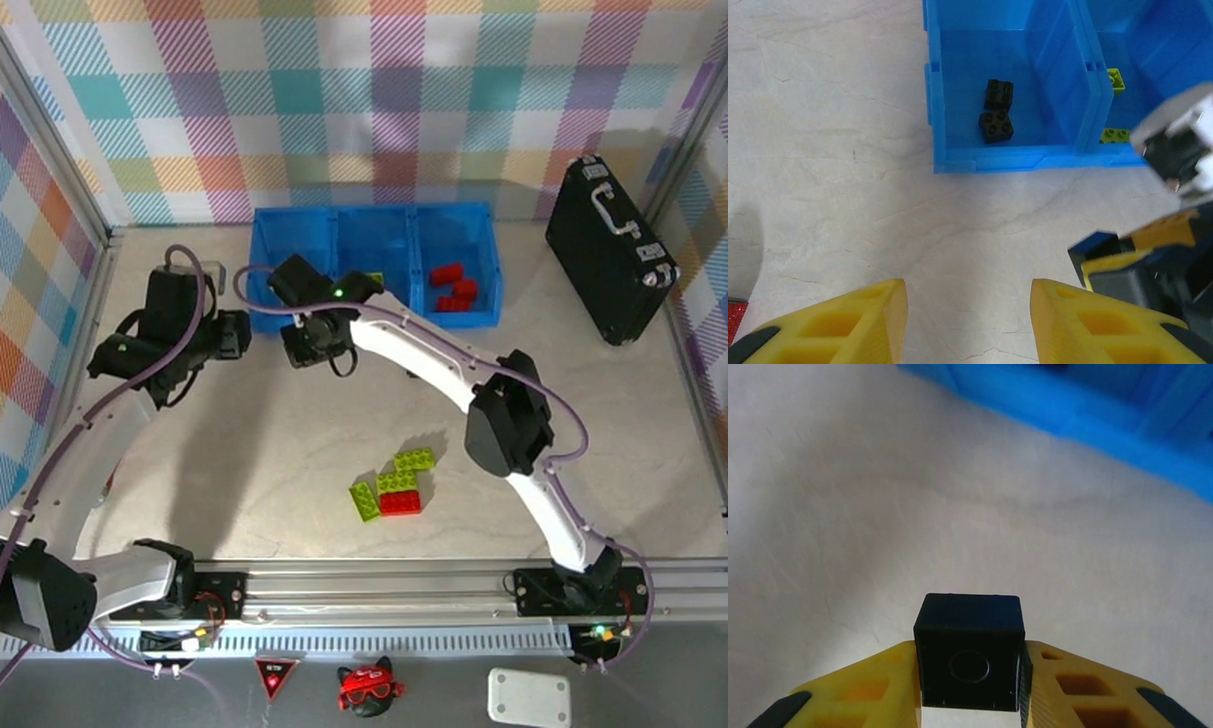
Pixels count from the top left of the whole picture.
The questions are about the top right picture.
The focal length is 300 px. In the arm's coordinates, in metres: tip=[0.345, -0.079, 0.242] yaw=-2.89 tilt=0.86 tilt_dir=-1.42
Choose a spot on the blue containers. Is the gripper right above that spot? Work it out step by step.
Blue containers: at (986, 160)
Going straight down, the gripper lands at: (941, 303)
Offset right in the picture ~ 0.040 m
Offset up in the picture ~ 0.132 m
Picture right, in the arm's axes = (cos(yaw), sin(yaw)) = (cos(-2.89), sin(-2.89)) = (-0.969, -0.249)
Picture up, in the arm's axes = (-sin(yaw), cos(yaw)) = (0.249, -0.969)
Move = offset right * picture right + offset up * picture up = 0.040 * (-0.969, -0.249) + 0.132 * (0.249, -0.969) = (-0.006, -0.138) m
Goal = tip + move = (0.345, -0.079) + (-0.006, -0.138) = (0.339, -0.217) m
Distance to move = sqrt((-0.006)**2 + (-0.138)**2) = 0.138 m
Lined up (within 0.02 m)? 0.138 >= 0.02, so no
